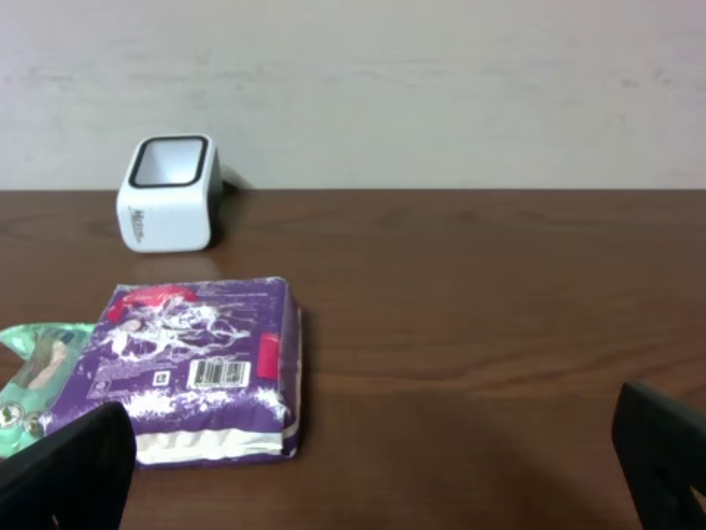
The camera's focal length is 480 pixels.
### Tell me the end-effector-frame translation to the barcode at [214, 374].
left 8.0 centimetres, down 8.8 centimetres, forward 13.4 centimetres

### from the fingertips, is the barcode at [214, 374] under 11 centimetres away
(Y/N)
N

